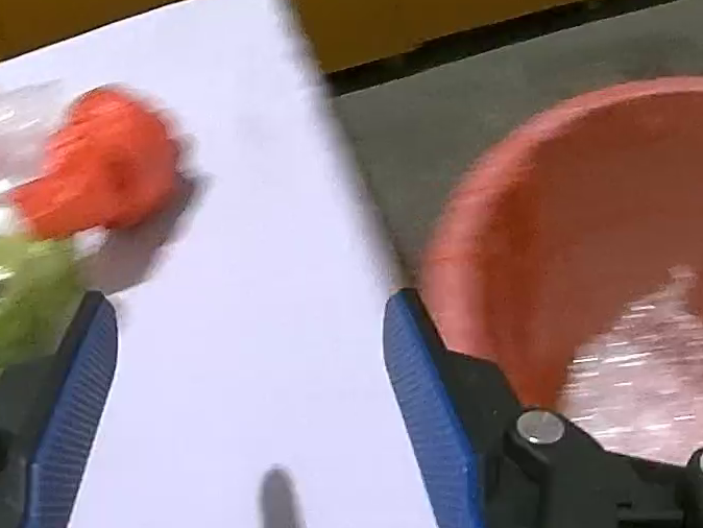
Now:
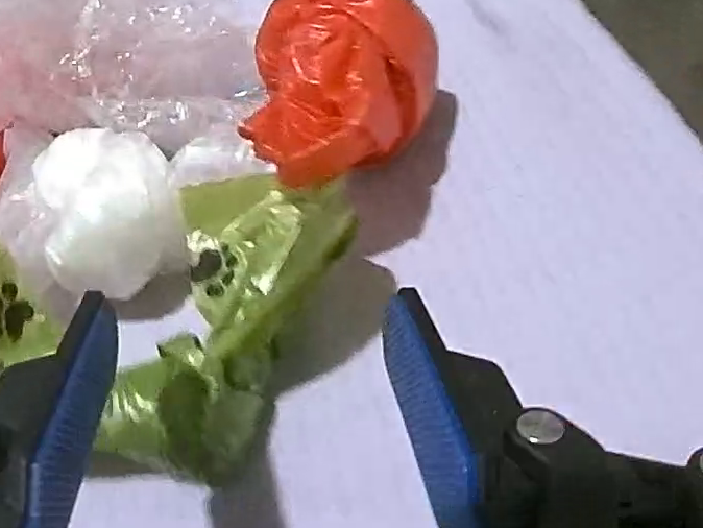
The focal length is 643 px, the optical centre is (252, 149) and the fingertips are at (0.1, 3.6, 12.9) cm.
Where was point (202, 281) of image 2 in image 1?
out of view
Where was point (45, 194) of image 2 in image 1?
out of view
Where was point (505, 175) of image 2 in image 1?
[216, 240]
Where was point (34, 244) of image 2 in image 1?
out of view
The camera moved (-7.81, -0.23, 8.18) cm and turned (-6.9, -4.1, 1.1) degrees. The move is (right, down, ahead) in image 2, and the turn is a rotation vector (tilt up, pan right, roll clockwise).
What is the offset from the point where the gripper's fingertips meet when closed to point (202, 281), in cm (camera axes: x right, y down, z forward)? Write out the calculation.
Match in image 1: out of view, so can't triangulate
Depth by eye ~ 17.7 cm
Right of the camera = (x - centre x) * depth / focal length = (202 - 252) * 17.7 / 643 = -1.4 cm
Down from the camera = (y - centre y) * depth / focal length = (281 - 149) * 17.7 / 643 = 3.6 cm
From the fingertips = (right, down, depth) - fingertips = (-1.4, 3.6, 17.7) - (0.1, 3.6, 12.9) = (-1.5, 0.0, 4.8) cm
Between the fingers? no
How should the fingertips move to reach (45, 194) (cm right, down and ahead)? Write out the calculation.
Match in image 1: out of view, so can't triangulate
Depth by eye ~ 19.7 cm
Right of the camera ~ -6.6 cm
Down from the camera ~ 1.4 cm
From the fingertips = (right, down, depth) - fingertips = (-6.6, 1.4, 19.7) - (0.1, 3.6, 12.9) = (-6.7, -2.2, 6.8) cm
Between the fingers? no
